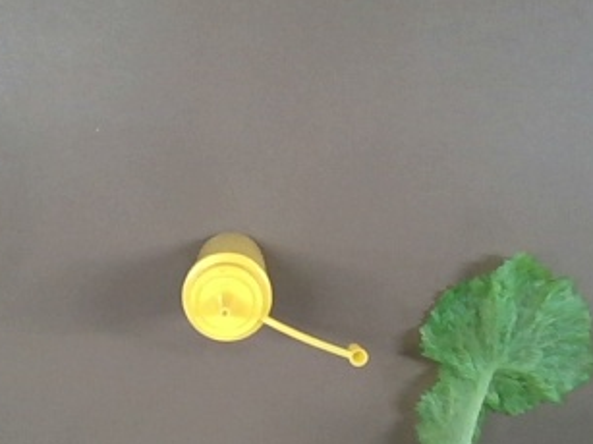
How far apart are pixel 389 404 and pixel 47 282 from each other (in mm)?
262

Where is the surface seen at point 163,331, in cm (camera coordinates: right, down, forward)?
(-9.6, 7.9, 53.0)

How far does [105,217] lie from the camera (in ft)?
1.705

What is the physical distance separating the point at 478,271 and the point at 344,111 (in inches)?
5.82

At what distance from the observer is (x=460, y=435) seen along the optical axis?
51.5 centimetres

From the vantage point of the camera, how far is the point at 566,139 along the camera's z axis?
21.19 inches

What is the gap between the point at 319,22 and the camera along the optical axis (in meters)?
0.518

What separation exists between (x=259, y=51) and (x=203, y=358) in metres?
0.220

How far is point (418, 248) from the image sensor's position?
0.539m

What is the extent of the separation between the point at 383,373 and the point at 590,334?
0.483 ft

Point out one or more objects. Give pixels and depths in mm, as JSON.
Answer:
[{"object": "yellow squeeze bottle", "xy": [226, 288], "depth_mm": 377}, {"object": "green lettuce leaf", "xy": [503, 348], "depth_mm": 525}]

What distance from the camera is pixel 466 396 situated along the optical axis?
521 millimetres

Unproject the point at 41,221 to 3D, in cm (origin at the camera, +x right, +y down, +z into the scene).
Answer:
(-18.1, -0.1, 51.7)

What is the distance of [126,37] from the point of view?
0.510m

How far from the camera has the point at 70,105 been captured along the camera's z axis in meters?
0.511
